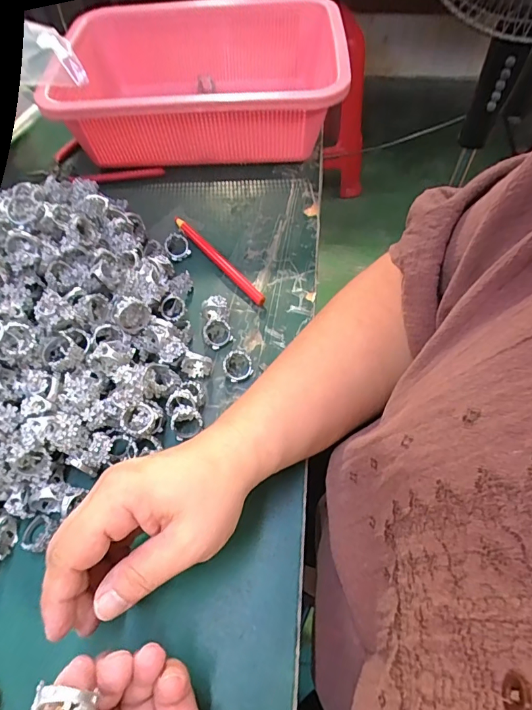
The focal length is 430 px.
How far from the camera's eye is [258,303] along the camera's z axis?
14.40 inches

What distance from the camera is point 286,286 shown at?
0.382 metres

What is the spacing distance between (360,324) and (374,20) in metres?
1.857

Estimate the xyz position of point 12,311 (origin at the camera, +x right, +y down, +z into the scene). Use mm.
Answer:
(-170, -29, 281)

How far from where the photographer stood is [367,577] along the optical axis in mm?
245

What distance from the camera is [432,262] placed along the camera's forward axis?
26.7cm

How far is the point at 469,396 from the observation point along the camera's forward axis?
0.597ft

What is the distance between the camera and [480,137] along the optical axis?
78.8 cm

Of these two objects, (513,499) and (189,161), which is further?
(189,161)

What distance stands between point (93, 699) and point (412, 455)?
0.167 m

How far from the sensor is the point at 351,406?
27.3 cm

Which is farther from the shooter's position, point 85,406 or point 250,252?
point 250,252

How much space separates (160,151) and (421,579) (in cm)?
44.2

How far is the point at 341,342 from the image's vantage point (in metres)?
0.284

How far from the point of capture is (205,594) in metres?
0.249

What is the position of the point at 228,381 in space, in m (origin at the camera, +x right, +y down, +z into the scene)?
(-0.030, 0.020, 0.329)

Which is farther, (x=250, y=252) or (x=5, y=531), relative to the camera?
(x=250, y=252)

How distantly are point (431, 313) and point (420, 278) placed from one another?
2.3 cm

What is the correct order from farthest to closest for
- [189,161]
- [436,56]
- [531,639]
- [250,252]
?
1. [436,56]
2. [189,161]
3. [250,252]
4. [531,639]

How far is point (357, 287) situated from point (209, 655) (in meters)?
0.251

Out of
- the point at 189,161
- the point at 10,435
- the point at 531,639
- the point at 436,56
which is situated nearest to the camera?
the point at 531,639

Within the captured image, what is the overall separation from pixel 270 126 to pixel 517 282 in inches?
12.15

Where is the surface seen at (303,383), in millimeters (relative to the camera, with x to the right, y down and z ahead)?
(23, 18, 266)
